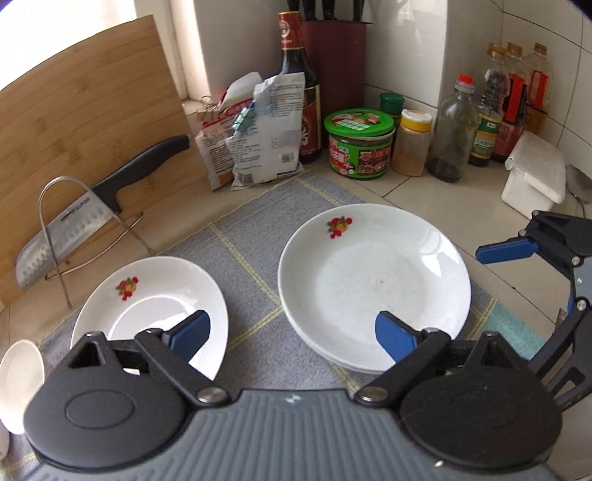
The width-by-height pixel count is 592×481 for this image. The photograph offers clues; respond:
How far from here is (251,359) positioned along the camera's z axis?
9.04 inches

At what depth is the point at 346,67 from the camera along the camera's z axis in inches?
14.41

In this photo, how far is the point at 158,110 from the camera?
28.0cm

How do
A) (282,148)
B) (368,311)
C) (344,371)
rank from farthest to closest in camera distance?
(282,148)
(368,311)
(344,371)

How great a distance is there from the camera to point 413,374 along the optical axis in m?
0.065

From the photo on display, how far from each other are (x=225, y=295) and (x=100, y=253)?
22.2 cm

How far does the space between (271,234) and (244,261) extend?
0.049 metres

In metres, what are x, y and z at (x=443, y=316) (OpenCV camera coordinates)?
(0.140, 0.064, 0.223)

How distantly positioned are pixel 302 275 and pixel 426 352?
7.79 inches

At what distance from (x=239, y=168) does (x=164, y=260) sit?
0.172 meters

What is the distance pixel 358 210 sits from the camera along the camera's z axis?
0.970 ft

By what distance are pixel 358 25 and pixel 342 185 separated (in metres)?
0.267

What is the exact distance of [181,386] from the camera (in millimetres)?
60

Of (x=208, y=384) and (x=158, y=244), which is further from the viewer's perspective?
(x=158, y=244)

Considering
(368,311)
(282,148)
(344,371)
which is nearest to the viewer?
(344,371)

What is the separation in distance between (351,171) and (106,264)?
0.375 m

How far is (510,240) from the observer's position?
0.180 meters

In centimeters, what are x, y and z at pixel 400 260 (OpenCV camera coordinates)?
(11.6, 1.3, 28.3)

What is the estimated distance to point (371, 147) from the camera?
1.158 feet

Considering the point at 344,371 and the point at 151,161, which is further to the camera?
the point at 151,161

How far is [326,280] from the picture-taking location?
0.279 m

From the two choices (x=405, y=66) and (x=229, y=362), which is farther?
(x=405, y=66)

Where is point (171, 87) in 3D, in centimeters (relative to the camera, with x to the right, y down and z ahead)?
(-15.3, -20.2, 27.9)
